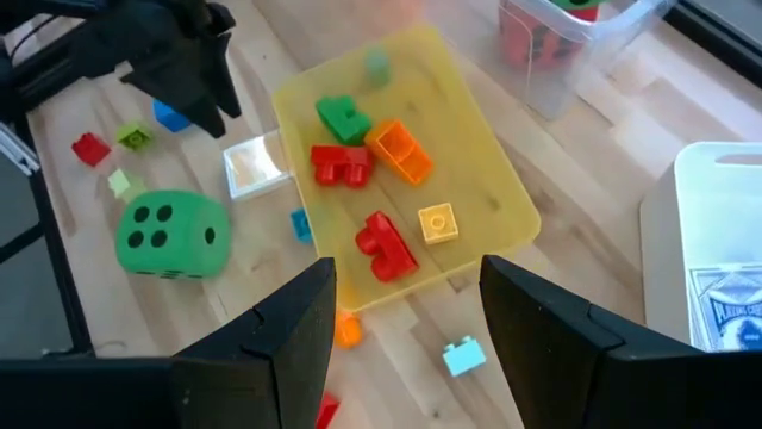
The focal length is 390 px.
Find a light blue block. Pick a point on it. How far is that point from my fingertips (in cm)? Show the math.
Where the fingertips would meet: pixel (415, 279), depth ≈ 10.9 cm
Light blue block: pixel (464, 356), depth ≈ 32.4 cm
Ahead = object depth - fingertip depth = 32.4 - 10.9 = 21.5 cm
Right of the fingertips ≈ 6.2 cm
Down from the fingertips ≈ 10.2 cm
Distance = √(ahead² + right² + down²) = √(21.5² + 6.2² + 10.2²) = 24.6 cm
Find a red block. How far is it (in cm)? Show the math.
Pixel: (379, 242)
Edges: (366, 220), (400, 276)
Apparent size = √((400 - 366)² + (276 - 220)²) = 66 px
Physical size ≈ 6.3 cm
Distance = focal length · physical size / apparent size = 390 · 6.3 / 66 = 37.2 cm
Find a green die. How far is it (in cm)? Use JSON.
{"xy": [173, 231], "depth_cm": 36.2}
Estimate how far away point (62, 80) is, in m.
0.57
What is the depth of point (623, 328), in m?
0.07
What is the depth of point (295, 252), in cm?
41.7
